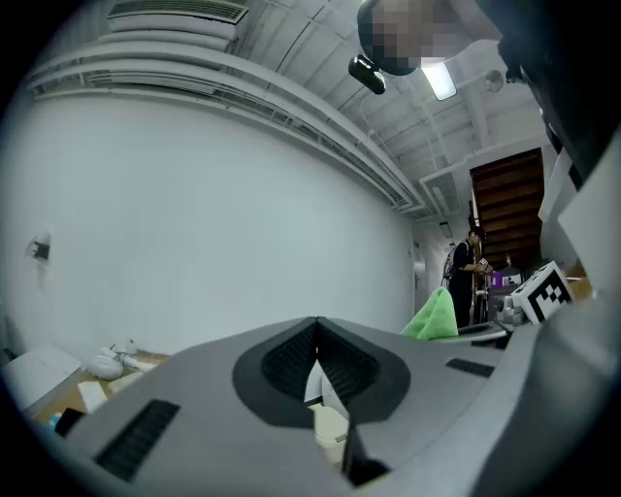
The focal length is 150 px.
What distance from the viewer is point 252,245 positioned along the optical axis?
0.970 m

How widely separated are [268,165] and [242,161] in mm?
224

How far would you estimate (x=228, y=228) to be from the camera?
2.921ft

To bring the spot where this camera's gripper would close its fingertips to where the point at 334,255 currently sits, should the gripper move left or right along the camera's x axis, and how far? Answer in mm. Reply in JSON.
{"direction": "right", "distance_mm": 204}

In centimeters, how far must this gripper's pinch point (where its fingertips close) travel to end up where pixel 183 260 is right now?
97.1

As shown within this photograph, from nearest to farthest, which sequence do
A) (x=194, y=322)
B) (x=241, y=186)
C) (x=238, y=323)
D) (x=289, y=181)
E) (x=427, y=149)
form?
(x=194, y=322) < (x=238, y=323) < (x=241, y=186) < (x=289, y=181) < (x=427, y=149)

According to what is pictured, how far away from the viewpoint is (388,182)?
184.7cm

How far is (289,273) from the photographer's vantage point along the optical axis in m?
1.096

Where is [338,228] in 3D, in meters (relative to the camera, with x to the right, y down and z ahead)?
(0.269, -0.197, 1.485)

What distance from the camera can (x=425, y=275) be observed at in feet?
10.251

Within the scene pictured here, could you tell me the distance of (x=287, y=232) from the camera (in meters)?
1.142

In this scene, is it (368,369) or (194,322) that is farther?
(194,322)

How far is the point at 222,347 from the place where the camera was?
6.2 cm

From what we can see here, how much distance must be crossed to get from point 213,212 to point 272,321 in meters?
0.851

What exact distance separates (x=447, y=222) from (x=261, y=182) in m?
4.019

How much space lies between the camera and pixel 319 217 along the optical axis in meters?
1.362

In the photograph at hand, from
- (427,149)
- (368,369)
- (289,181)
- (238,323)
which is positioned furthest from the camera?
(427,149)

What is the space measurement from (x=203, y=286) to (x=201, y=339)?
327 millimetres

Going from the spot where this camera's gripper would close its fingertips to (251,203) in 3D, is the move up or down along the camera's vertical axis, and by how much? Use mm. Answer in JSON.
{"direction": "up", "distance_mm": 380}

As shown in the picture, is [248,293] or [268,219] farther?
[268,219]

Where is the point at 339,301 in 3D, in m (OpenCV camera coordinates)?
(0.257, 0.513, 1.334)

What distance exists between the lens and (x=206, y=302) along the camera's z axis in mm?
739

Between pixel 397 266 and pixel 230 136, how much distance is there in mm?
2709

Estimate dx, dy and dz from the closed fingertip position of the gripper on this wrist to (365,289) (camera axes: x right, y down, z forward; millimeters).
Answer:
(604, 432, 1483)

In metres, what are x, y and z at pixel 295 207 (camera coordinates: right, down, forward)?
(-0.142, -0.347, 1.222)

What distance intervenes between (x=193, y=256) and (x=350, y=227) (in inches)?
57.82

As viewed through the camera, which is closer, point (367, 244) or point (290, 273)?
point (290, 273)
